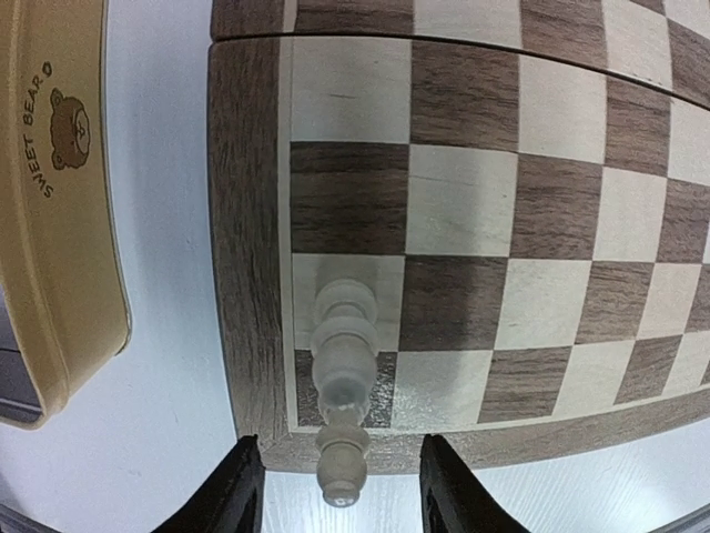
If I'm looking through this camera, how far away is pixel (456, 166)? It's 9.5cm away.
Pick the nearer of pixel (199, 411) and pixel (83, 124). The nearer one is pixel (83, 124).
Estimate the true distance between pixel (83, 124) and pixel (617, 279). It comes to 18.8cm.
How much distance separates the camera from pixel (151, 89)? It's about 11.2cm away.
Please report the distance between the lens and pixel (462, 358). The camera is 11.1cm from pixel (462, 358).
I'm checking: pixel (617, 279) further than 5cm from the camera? yes
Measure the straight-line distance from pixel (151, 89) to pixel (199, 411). Just about 13.0cm.
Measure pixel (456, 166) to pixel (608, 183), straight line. About 5.1cm.
